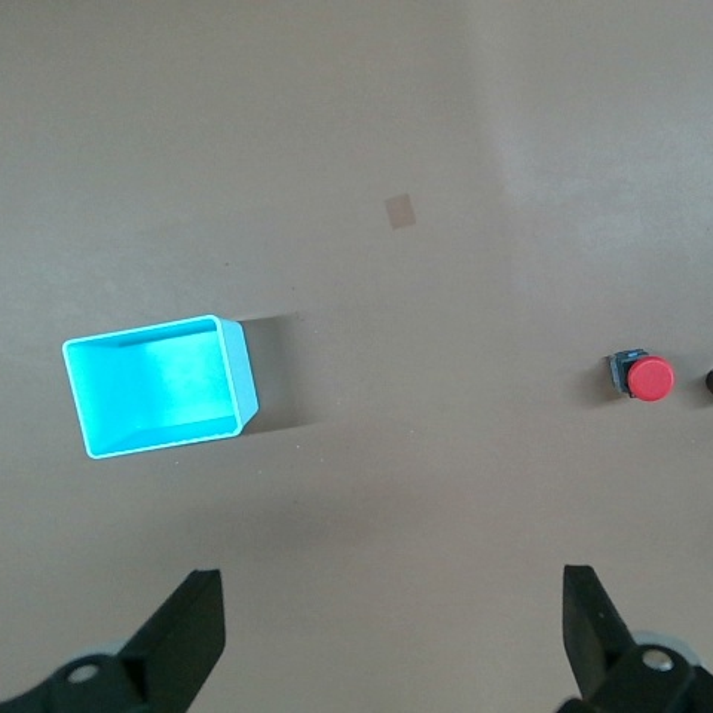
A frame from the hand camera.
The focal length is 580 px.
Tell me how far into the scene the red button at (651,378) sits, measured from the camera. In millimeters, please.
481 mm

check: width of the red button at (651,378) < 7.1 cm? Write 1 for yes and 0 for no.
1

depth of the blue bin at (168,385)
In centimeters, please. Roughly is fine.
58 cm

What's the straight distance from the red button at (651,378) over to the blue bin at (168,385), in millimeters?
458 mm

